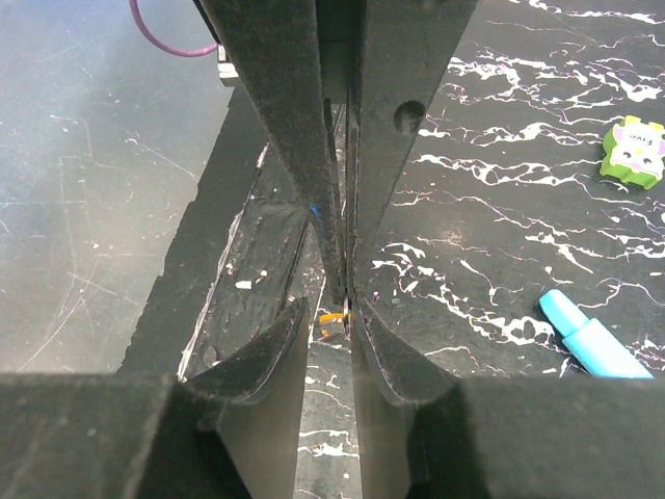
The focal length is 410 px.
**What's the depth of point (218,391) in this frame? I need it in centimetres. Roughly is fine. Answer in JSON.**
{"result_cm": 7}

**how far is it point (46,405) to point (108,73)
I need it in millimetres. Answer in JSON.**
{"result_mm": 563}

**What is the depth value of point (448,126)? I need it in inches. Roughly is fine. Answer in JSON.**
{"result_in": 17}

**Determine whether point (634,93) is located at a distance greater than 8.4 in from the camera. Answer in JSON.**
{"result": true}

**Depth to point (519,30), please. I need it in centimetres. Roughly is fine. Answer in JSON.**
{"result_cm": 49}

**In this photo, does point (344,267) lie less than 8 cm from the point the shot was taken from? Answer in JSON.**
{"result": false}

